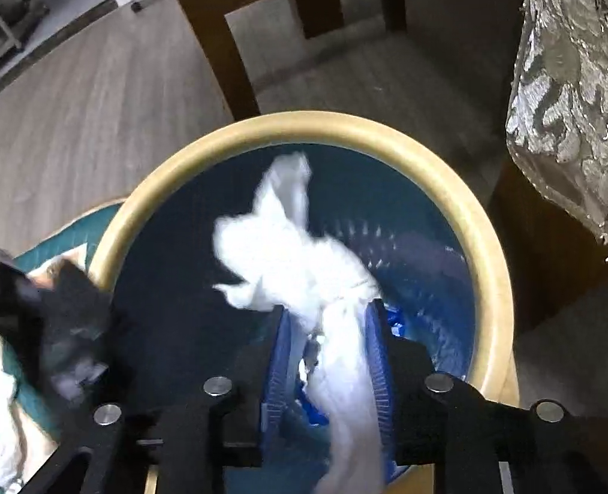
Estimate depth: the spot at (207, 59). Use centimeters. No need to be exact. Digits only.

24

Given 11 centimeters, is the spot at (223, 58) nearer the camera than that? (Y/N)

N

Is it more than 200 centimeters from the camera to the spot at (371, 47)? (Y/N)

N

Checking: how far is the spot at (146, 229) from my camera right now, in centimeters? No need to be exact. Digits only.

25

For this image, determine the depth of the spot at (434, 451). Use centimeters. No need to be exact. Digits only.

6

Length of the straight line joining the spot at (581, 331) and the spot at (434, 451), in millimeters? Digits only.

433

